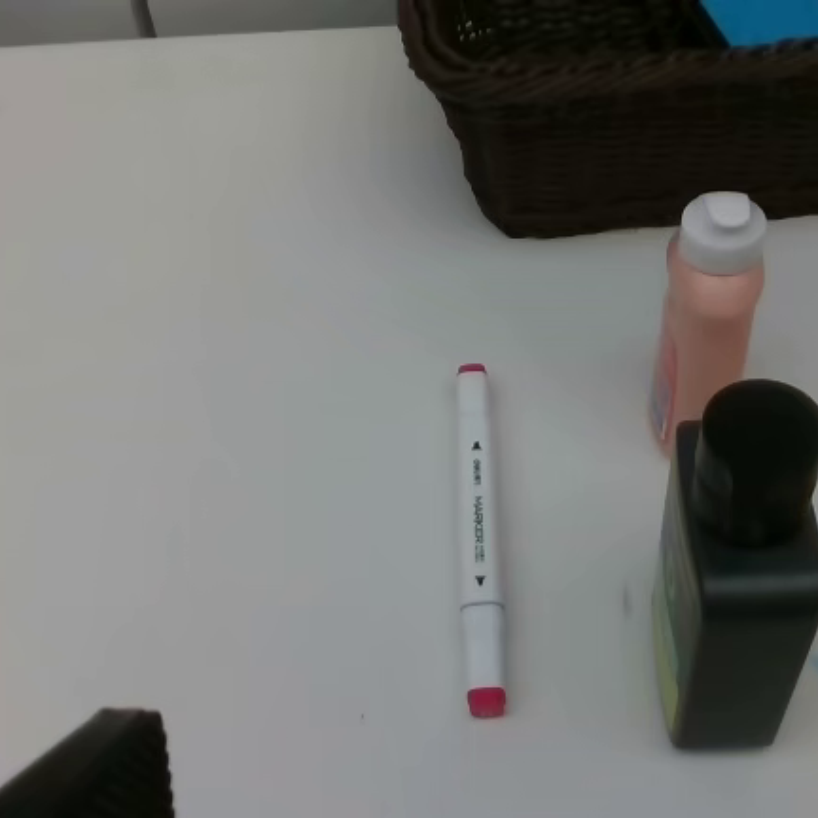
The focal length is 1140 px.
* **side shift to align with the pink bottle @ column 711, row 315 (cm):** 6.9 right
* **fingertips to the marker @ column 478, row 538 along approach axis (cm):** 27.0
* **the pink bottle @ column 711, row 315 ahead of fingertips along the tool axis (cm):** 27.4
